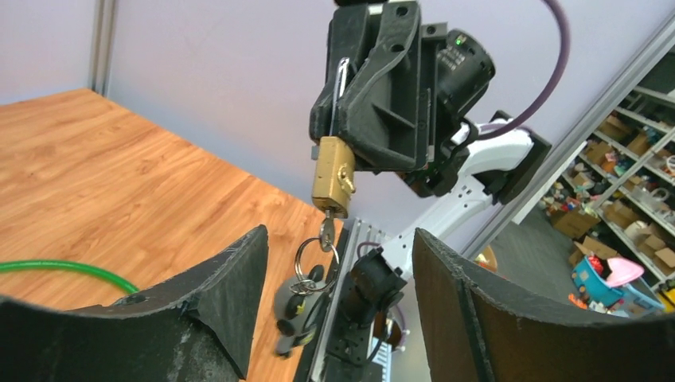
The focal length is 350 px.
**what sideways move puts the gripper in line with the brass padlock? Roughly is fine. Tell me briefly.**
Estimate: 3 mm to the left.

